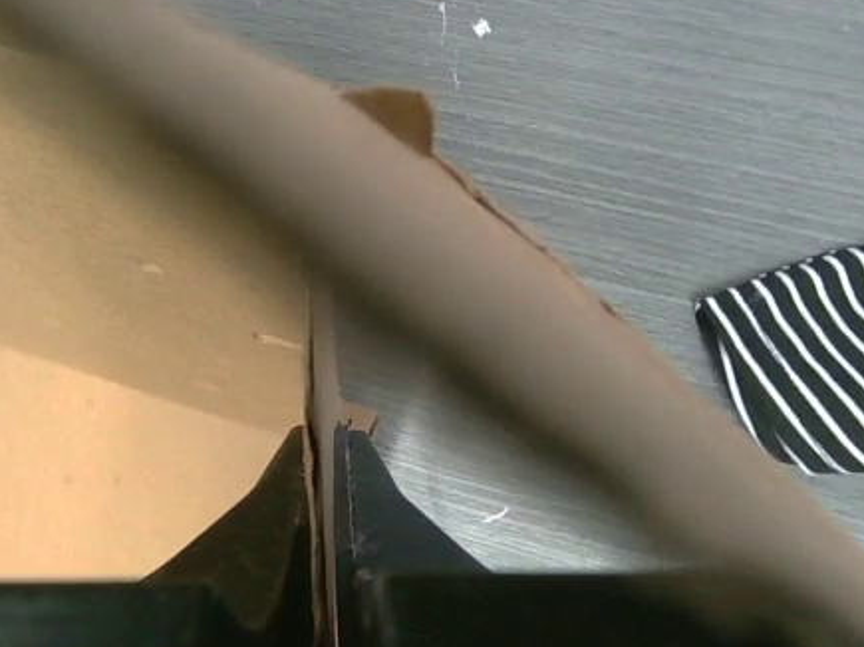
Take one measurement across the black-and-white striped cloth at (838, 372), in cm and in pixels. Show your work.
Physical size ≈ 8.7 cm
Opposite edges: (838, 249), (838, 471)
Size in pixels = 471 − 249 = 222 px
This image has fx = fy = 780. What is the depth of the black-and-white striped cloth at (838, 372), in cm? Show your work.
Depth = focal length × physical size ÷ size in pixels = 780 × 8.7 ÷ 222 = 30.6 cm
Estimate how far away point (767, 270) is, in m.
0.32
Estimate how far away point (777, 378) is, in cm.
30.0
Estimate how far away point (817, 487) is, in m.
0.32
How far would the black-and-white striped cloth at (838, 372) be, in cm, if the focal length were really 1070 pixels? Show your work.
Depth = focal length × physical size ÷ size in pixels = 1070 × 8.7 ÷ 222 = 41.9 cm
